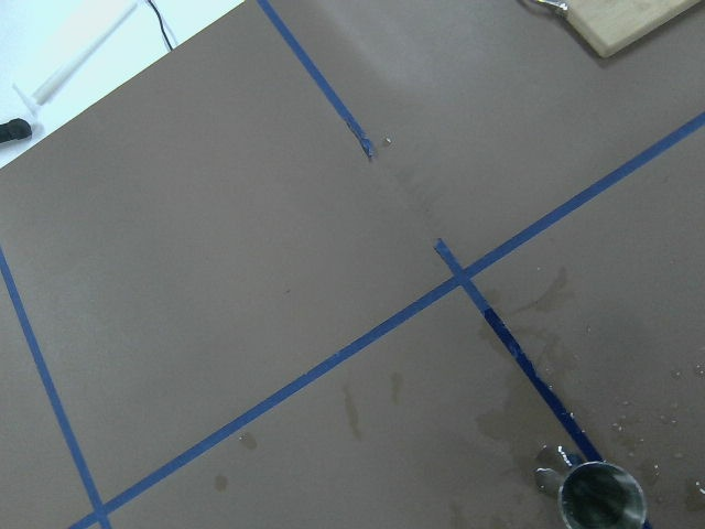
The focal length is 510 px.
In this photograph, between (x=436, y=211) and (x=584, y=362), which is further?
(x=436, y=211)

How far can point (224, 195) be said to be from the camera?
0.529 m

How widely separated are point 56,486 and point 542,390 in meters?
0.462

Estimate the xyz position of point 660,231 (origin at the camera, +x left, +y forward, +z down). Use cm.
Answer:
(-26.3, 43.8, -3.0)

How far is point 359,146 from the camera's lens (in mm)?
512

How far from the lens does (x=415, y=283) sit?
18.48 inches

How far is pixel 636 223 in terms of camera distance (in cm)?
44.4

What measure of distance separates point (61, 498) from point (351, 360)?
312 mm

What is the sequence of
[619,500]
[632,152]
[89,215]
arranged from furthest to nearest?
[89,215], [632,152], [619,500]

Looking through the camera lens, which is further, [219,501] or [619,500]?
[219,501]

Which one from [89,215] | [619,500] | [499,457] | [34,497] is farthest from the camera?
[89,215]

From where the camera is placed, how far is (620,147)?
461 mm

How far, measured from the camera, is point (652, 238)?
0.438 m

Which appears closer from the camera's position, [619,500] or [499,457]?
[619,500]

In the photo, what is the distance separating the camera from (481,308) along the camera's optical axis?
0.453m

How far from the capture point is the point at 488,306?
45.2 centimetres

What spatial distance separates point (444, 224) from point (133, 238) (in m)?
0.321

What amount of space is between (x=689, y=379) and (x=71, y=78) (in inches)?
32.57

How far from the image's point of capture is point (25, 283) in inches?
21.71

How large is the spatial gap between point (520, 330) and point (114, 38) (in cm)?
68.3

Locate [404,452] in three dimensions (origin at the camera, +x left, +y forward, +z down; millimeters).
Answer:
(-44, 438, 158)

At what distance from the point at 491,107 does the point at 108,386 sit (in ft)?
1.521

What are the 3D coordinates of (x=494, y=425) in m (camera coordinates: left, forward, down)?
(-0.118, 0.429, 0.133)
